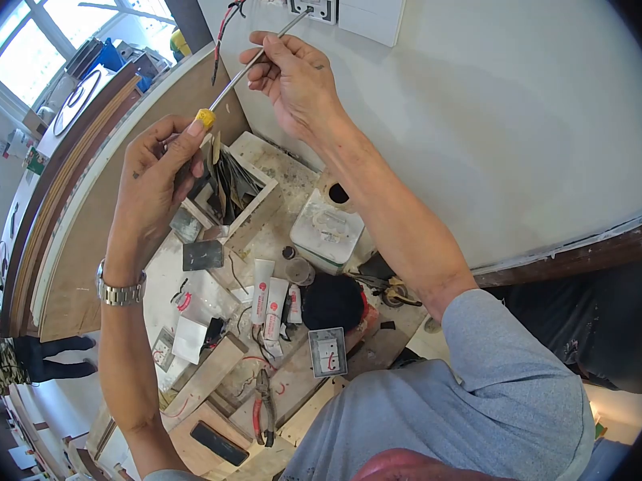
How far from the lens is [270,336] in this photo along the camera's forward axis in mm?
571

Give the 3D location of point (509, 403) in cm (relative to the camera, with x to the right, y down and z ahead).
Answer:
(16.5, 14.2, 12.9)

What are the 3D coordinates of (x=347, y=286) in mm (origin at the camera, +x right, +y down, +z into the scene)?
(62, 108, 575)

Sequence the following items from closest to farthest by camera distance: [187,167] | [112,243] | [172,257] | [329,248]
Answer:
[112,243], [187,167], [329,248], [172,257]

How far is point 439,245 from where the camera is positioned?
0.914 feet

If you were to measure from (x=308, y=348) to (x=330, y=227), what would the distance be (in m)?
0.306

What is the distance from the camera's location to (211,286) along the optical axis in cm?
58.6

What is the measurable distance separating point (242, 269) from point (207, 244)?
0.393 ft

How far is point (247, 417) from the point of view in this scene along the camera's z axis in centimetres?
49.6

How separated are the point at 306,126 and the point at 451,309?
261mm

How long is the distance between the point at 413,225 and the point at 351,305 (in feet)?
1.089

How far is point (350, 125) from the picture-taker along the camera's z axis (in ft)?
0.762

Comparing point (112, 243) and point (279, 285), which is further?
point (279, 285)

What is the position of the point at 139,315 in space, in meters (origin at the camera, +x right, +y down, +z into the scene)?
(-0.203, 0.086, 0.213)

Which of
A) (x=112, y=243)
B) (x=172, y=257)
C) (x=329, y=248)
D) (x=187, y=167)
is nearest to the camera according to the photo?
(x=112, y=243)

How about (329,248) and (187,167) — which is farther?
(329,248)

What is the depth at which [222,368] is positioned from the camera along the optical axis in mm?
530

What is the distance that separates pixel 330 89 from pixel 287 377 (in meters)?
0.584

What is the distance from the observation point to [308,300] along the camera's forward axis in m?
0.594

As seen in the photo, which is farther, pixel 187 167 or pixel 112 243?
pixel 187 167

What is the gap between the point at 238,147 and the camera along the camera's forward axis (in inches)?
28.40

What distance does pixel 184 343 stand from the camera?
0.521m

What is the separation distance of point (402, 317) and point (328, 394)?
0.277 meters
